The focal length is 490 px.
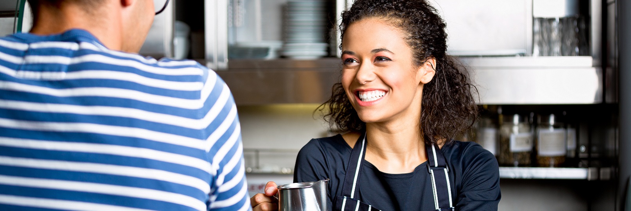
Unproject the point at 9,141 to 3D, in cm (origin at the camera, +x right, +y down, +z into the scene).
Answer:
(-31, 4, 50)

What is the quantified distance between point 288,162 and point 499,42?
1.04m

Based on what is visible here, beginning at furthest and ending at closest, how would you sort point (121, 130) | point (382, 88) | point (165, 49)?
point (165, 49) > point (382, 88) > point (121, 130)

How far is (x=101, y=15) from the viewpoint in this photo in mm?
550

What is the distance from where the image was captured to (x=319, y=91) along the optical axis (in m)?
1.81

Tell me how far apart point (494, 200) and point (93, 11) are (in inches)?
34.7

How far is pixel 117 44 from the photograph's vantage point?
57 centimetres

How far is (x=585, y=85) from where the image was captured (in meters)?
1.73

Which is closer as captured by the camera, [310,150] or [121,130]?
[121,130]

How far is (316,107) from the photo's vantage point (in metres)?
2.23

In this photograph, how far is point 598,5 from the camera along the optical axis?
172 cm

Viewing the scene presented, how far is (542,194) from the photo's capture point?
2.21m

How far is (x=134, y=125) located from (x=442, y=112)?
2.97ft

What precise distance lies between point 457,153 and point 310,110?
3.83ft

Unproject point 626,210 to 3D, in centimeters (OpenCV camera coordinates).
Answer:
(104, 35, 164)

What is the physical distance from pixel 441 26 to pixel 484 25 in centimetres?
67

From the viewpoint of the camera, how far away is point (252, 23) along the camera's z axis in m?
2.01

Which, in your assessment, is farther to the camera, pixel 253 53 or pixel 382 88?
pixel 253 53

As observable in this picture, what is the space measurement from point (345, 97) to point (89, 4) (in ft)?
2.97

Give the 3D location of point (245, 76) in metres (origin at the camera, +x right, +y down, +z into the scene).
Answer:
(-0.26, -0.11, 1.83)

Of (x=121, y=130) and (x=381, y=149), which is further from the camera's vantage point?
(x=381, y=149)

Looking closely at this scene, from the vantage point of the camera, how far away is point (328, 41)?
6.31ft

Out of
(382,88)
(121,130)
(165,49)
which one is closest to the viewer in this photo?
(121,130)
